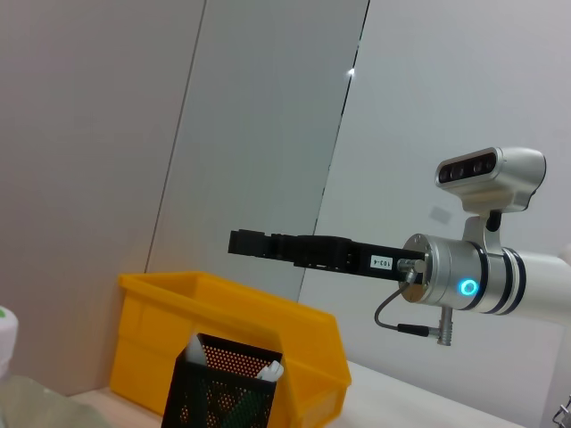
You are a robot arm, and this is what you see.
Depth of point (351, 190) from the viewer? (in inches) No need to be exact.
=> 36 inches
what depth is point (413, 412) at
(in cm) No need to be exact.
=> 72 centimeters
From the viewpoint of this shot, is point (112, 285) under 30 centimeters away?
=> no
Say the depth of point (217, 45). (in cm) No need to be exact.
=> 59 centimeters
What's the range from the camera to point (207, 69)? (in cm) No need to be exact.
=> 59 centimeters
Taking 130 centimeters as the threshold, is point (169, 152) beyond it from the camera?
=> no
